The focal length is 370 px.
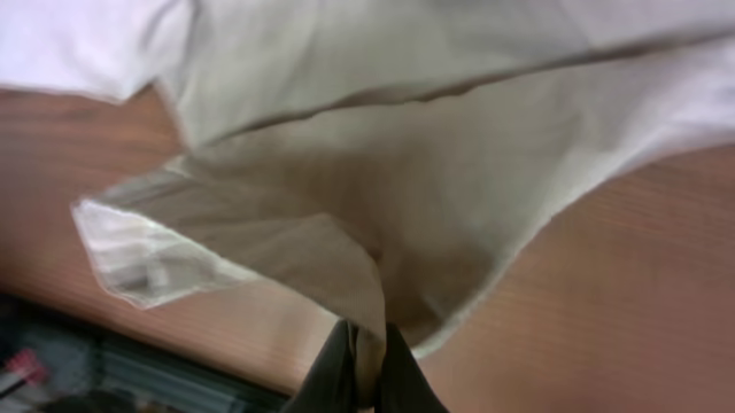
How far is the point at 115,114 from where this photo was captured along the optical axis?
243 mm

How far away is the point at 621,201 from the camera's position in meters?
0.216

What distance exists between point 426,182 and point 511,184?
0.046 metres

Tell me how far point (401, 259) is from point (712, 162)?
6.97 inches

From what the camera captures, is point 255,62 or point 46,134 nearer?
point 255,62

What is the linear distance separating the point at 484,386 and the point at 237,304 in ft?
0.696

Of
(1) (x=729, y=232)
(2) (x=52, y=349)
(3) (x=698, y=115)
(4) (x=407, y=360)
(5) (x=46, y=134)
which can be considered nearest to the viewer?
(4) (x=407, y=360)

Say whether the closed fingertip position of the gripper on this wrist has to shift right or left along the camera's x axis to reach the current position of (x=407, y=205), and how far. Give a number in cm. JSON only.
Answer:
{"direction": "right", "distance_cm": 2.5}

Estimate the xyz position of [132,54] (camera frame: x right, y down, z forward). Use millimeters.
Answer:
(-137, -89, 219)

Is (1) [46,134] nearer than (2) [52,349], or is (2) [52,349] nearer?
(1) [46,134]

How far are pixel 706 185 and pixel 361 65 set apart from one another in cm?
20.2

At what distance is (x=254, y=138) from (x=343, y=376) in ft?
0.611

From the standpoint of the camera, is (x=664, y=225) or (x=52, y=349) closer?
(x=664, y=225)

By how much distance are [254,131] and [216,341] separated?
205mm

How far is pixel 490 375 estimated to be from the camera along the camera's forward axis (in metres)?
0.295

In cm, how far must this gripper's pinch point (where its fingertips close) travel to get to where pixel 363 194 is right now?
13.4

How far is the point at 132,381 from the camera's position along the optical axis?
0.340 metres

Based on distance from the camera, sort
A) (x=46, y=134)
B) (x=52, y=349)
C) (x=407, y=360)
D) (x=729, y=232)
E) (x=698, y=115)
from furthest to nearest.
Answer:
(x=52, y=349)
(x=46, y=134)
(x=729, y=232)
(x=698, y=115)
(x=407, y=360)

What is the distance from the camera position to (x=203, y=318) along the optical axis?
31.8cm

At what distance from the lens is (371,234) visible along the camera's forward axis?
0.225 m

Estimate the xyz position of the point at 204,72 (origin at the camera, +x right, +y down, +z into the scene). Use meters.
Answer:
(-0.094, -0.078, 0.219)

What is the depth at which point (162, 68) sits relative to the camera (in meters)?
0.221

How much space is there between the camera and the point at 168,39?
0.694 feet

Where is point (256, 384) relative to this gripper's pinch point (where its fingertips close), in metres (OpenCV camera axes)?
(-0.099, 0.132, 0.249)

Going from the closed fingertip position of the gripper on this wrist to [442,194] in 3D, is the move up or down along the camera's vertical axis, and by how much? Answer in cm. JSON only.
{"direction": "up", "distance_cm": 4.1}

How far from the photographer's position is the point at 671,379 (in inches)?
10.58

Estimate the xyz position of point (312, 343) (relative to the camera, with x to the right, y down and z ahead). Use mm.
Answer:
(-43, 116, 311)
